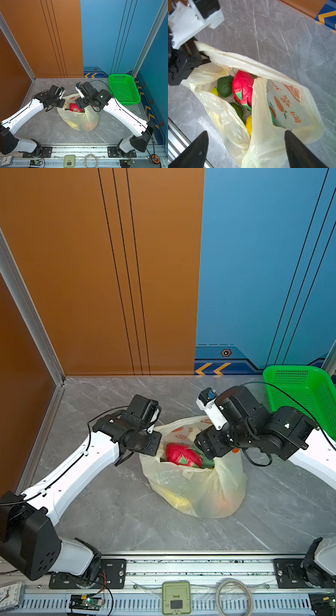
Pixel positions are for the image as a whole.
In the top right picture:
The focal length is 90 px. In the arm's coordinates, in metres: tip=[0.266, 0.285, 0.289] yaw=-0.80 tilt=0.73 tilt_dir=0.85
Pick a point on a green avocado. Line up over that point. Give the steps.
Green avocado: at (224, 87)
Going straight down, the gripper lands at: (251, 114)
Error right in the image ≈ -0.091 m
Error up in the image ≈ 0.091 m
Image right, in the arm's axes = (cos(yaw), sin(yaw)) = (cos(-0.80), sin(-0.80)) = (0.697, -0.717)
Image up, in the arm's axes = (-sin(yaw), cos(yaw)) = (0.717, 0.697)
Move = error right × image right + error up × image up = -0.091 × (0.697, -0.717) + 0.091 × (0.717, 0.697) = (0.002, 0.129) m
Goal = tip + move = (0.266, 0.285) + (0.002, 0.129) = (0.268, 0.414) m
Length of the move = √(0.002² + 0.129²) = 0.129 m
Lined up before moving (within 0.02 m)? 0.129 ≥ 0.02, so no
